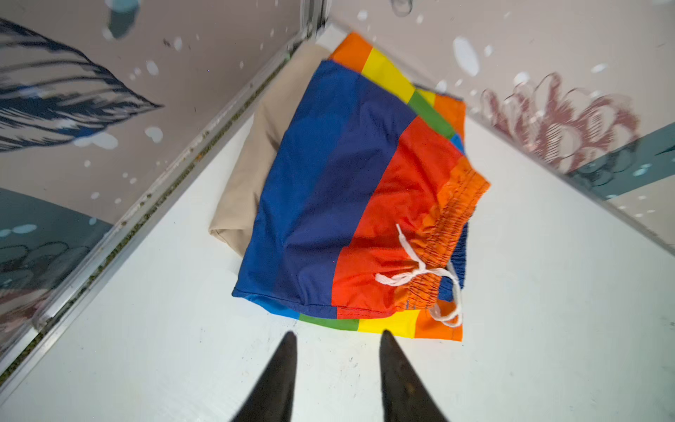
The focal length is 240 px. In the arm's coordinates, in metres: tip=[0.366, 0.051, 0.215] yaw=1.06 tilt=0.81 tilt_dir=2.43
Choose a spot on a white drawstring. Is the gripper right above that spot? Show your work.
White drawstring: at (402, 279)
Spot straight below the gripper: (302, 311)
Gap right in the image ≈ 0.099 m
Gap up in the image ≈ 0.029 m
Image right, in the arm's axes = (cos(yaw), sin(yaw)) = (cos(1.06), sin(1.06)) = (0.489, 0.872)
Image up, in the arm's axes = (-sin(yaw), cos(yaw)) = (-0.872, 0.489)
Move = gap right * image right + gap up * image up = 0.099 * (0.489, 0.872) + 0.029 * (-0.872, 0.489) = (0.023, 0.101) m
Goal = tip + move = (0.366, 0.051) + (0.023, 0.101) = (0.389, 0.152) m
Length of the move = sqrt(0.023^2 + 0.101^2) = 0.104 m
Lined up (within 0.02 m)? 0.104 >= 0.02, so no
